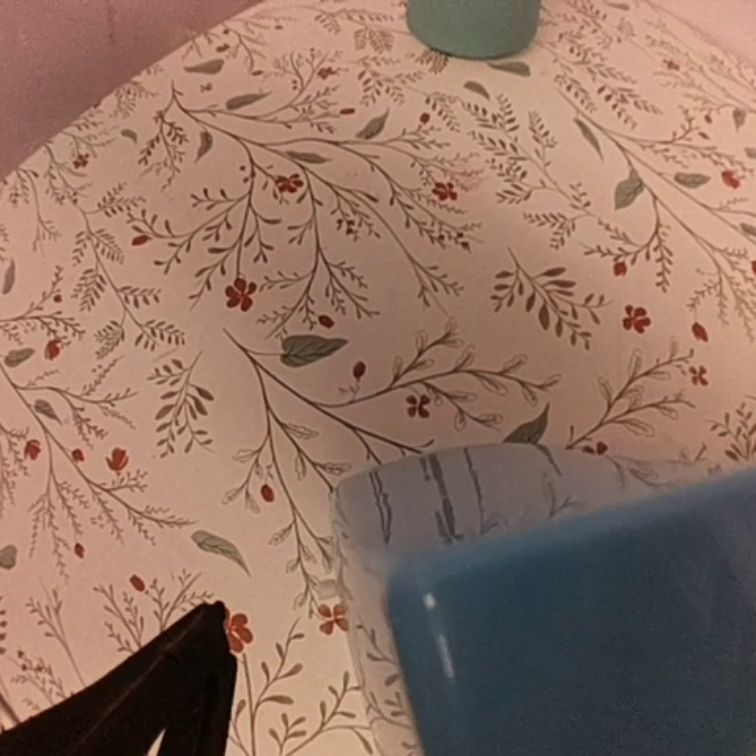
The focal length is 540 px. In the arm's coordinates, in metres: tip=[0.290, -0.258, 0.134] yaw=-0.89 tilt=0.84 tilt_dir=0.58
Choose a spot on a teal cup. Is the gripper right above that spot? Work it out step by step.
Teal cup: pixel (455, 27)
Where the gripper would land: (425, 606)
Error right in the picture ≈ 0.008 m
Error up in the picture ≈ 0.349 m
Picture right, in the arm's axes = (cos(yaw), sin(yaw)) = (cos(-0.89), sin(-0.89)) = (0.629, -0.777)
Picture up, in the arm's axes = (-sin(yaw), cos(yaw)) = (0.777, 0.629)
Move = error right × picture right + error up × picture up = 0.008 × (0.629, -0.777) + 0.349 × (0.777, 0.629) = (0.276, 0.213) m
New position = tip + move = (0.290, -0.258) + (0.276, 0.213) = (0.566, -0.045) m
Distance to move = √(0.276² + 0.213²) = 0.349 m
Lined up (within 0.02 m)? 0.349 ≥ 0.02, so no
